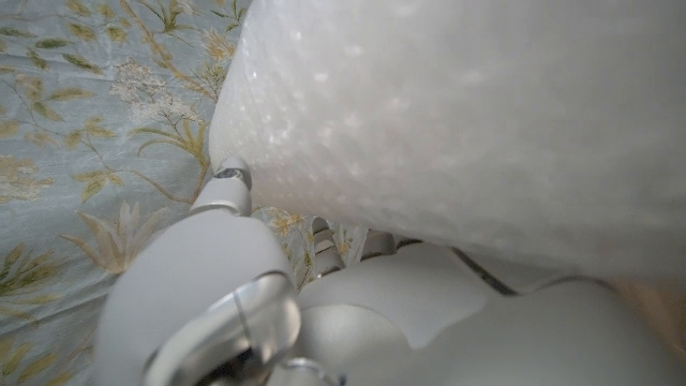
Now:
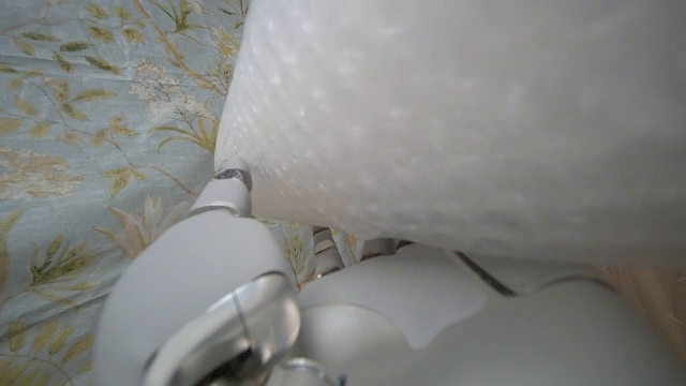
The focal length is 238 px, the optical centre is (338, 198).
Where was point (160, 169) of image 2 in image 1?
[139, 174]
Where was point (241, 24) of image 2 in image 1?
[235, 25]
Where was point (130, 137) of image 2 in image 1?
[108, 139]
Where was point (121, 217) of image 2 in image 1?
[93, 223]
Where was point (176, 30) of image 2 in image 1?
[164, 30]
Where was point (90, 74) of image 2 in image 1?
[67, 72]
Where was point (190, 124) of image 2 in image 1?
[174, 127]
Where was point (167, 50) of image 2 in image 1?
[154, 51]
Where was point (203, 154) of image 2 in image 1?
[187, 159]
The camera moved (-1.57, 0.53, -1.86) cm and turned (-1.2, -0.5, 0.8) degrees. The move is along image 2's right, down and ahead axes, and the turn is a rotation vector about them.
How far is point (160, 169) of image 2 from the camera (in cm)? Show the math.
Match in image 1: (139, 174)
Lens distortion: small
Without the rotation = (139, 174) rotated by (1.2, 0.5, -0.8) degrees = (142, 172)
Disparity in x = 142 - 160 = -18 px
Pixels from centre = 142 - 338 = -196 px
Depth = (focal length × move right - pixels from centre × move ahead) / disparity = (238 × (-1.57) - (-196) × (-1.86)) / (-18) = (-373.66 - 364.56) / (-18) = -738.22 / (-18) = 41.0 cm
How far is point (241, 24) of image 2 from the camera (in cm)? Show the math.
Match in image 1: (235, 25)
Lens distortion: small, but non-square pixels can throw off triangulation
Depth ≈ 68.3 cm
